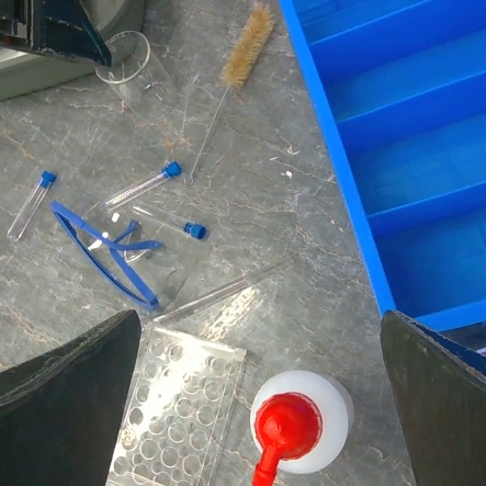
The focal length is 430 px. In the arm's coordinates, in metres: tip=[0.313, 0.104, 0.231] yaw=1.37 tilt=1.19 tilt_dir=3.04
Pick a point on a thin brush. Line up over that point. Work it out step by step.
Thin brush: pixel (256, 33)
Going straight down, the gripper lands at: (320, 368)
Gap right in the image ≈ -0.048 m
Gap up in the image ≈ 0.331 m
Image right, in the arm's axes = (cos(yaw), sin(yaw)) = (cos(1.37), sin(1.37)) = (0.199, 0.980)
Image up, in the arm's axes = (-sin(yaw), cos(yaw)) = (-0.980, 0.199)
Move = gap right · image right + gap up · image up = -0.048 · (0.199, 0.980) + 0.331 · (-0.980, 0.199) = (-0.334, 0.019) m
New position = tip + move = (0.313, 0.104) + (-0.334, 0.019) = (-0.021, 0.123) m
Distance to move = √((-0.334)² + 0.019²) = 0.335 m
Lined up before the move (within 0.02 m)? 0.335 ≥ 0.02, so no
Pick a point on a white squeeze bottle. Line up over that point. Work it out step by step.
White squeeze bottle: pixel (302, 416)
Going straight down, the gripper lands at: (320, 368)
Gap right in the image ≈ 0.004 m
Gap up in the image ≈ -0.033 m
Image right, in the arm's axes = (cos(yaw), sin(yaw)) = (cos(1.37), sin(1.37)) = (0.199, 0.980)
Image up, in the arm's axes = (-sin(yaw), cos(yaw)) = (-0.980, 0.199)
Move = gap right · image right + gap up · image up = 0.004 · (0.199, 0.980) + (-0.033) · (-0.980, 0.199) = (0.033, -0.003) m
New position = tip + move = (0.313, 0.104) + (0.033, -0.003) = (0.346, 0.101) m
Distance to move = √(0.033² + (-0.003)²) = 0.033 m
Lined up before the move (within 0.02 m)? 0.033 ≥ 0.02, so no
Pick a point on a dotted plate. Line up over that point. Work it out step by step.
Dotted plate: pixel (187, 375)
Going straight down, the gripper lands at: (320, 368)
Gap right in the image ≈ -0.116 m
Gap up in the image ≈ -0.004 m
Image right, in the arm's axes = (cos(yaw), sin(yaw)) = (cos(1.37), sin(1.37)) = (0.199, 0.980)
Image up, in the arm's axes = (-sin(yaw), cos(yaw)) = (-0.980, 0.199)
Move = gap right · image right + gap up · image up = -0.116 · (0.199, 0.980) + (-0.004) · (-0.980, 0.199) = (-0.019, -0.114) m
New position = tip + move = (0.313, 0.104) + (-0.019, -0.114) = (0.294, -0.010) m
Distance to move = √((-0.019)² + (-0.114)²) = 0.116 m
Lined up before the move (within 0.02 m)? 0.116 ≥ 0.02, so no
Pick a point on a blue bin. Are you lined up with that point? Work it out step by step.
Blue bin: pixel (467, 114)
Going straight down, the gripper lands at: (320, 368)
Gap right in the image ≈ 0.137 m
Gap up in the image ≈ 0.205 m
Image right, in the arm's axes = (cos(yaw), sin(yaw)) = (cos(1.37), sin(1.37)) = (0.199, 0.980)
Image up, in the arm's axes = (-sin(yaw), cos(yaw)) = (-0.980, 0.199)
Move = gap right · image right + gap up · image up = 0.137 · (0.199, 0.980) + 0.205 · (-0.980, 0.199) = (-0.174, 0.175) m
New position = tip + move = (0.313, 0.104) + (-0.174, 0.175) = (0.139, 0.279) m
Distance to move = √((-0.174)² + 0.175²) = 0.247 m
Lined up (within 0.02 m)? 0.247 ≥ 0.02, so no
